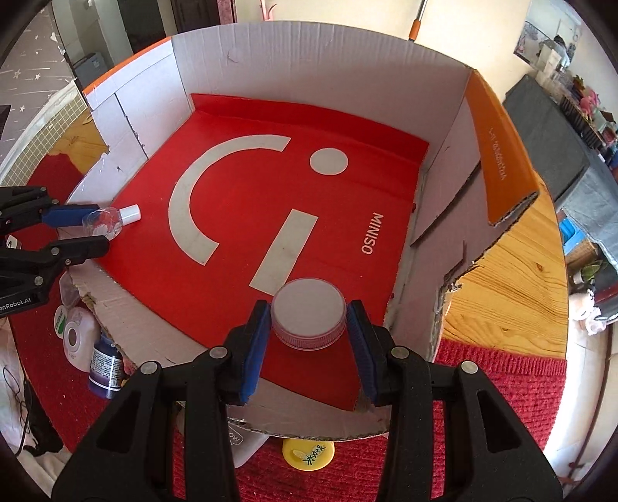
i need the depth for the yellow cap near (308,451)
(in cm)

9.5 centimeters, roughly.

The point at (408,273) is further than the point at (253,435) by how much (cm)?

Around 5.0 centimeters deeper.

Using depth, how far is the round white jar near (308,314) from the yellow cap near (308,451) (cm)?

roughly 8.2 centimeters

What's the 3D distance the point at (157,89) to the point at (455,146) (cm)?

Roughly 27.4 centimeters.

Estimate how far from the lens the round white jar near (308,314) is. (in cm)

Close to 12.1 centimeters.

